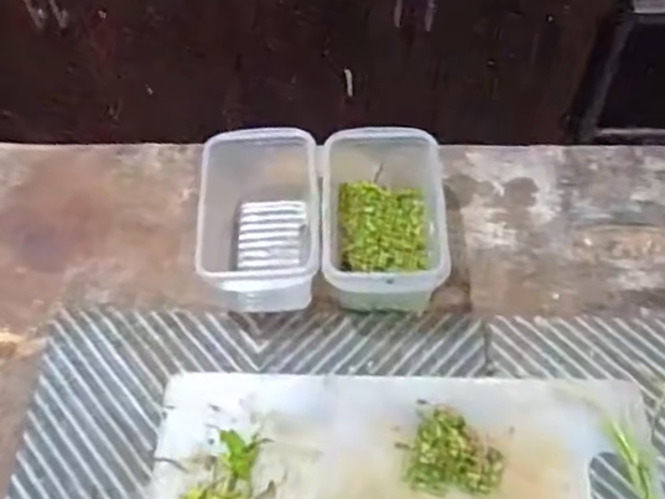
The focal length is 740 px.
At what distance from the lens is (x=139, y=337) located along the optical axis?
689 mm

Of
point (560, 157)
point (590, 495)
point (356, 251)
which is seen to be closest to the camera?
point (590, 495)

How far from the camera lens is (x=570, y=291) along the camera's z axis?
700 mm

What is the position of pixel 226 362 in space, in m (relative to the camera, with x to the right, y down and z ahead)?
(-0.096, 0.097, 0.679)

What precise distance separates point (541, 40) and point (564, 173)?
0.578 meters

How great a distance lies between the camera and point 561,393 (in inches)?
25.62

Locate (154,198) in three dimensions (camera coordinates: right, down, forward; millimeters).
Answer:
(-188, -55, 772)

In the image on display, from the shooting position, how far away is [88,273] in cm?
73.6

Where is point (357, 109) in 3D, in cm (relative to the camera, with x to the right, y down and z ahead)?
(4.5, -25.9, 133.1)

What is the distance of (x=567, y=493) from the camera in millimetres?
613

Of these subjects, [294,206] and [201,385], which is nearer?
[201,385]

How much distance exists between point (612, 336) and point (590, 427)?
87 millimetres

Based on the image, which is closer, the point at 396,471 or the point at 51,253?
the point at 396,471

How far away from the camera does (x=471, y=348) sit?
2.217 ft

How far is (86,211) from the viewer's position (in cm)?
77.1

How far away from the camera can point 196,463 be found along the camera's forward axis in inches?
24.69

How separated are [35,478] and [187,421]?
0.131 meters

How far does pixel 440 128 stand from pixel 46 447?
0.897m

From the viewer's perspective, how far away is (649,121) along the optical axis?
1.334 m

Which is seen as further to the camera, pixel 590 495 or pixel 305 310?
pixel 305 310

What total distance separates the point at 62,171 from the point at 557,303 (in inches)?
20.73

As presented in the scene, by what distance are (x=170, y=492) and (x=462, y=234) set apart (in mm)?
350

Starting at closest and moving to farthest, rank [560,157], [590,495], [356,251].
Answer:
1. [590,495]
2. [356,251]
3. [560,157]
